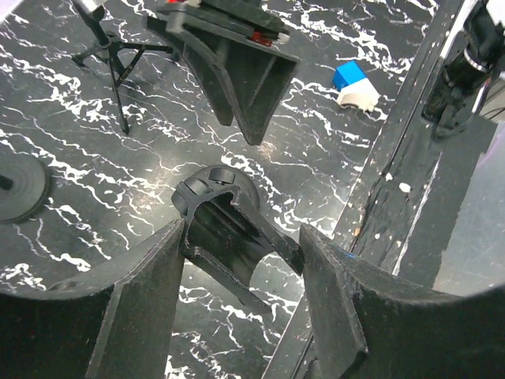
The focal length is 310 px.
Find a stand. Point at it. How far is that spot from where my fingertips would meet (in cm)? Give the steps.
Where the fingertips would meet: pixel (242, 229), depth ≈ 14.9 cm
Stand: pixel (25, 181), depth ≈ 46.0 cm
Forward = object depth - fingertip depth = 46.0 - 14.9 = 31.1 cm
Right of the fingertips ≈ -33.1 cm
Down from the fingertips ≈ -3.4 cm
Total distance = √(forward² + right² + down²) = √(31.1² + (-33.1)² + (-3.4)²) = 45.5 cm
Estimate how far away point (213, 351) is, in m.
0.406
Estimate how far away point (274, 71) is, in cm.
24.5
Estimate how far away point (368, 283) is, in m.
0.078
